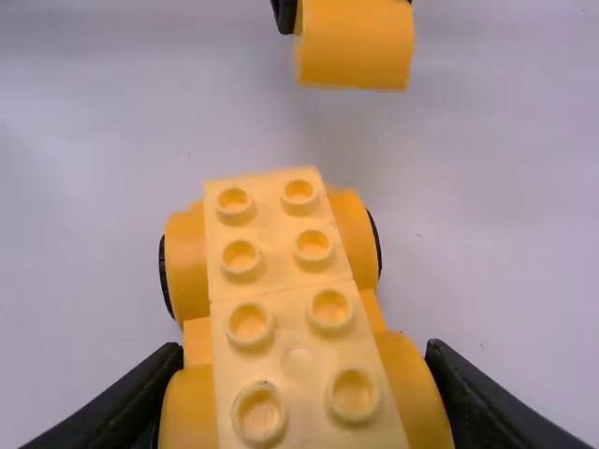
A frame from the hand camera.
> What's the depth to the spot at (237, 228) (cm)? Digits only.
9.1
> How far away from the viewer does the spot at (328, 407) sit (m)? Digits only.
0.064
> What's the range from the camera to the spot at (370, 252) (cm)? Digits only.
9.8
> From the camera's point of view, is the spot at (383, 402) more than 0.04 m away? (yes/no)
yes
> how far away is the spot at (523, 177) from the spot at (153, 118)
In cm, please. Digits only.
18.8
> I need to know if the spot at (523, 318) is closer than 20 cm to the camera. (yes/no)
yes
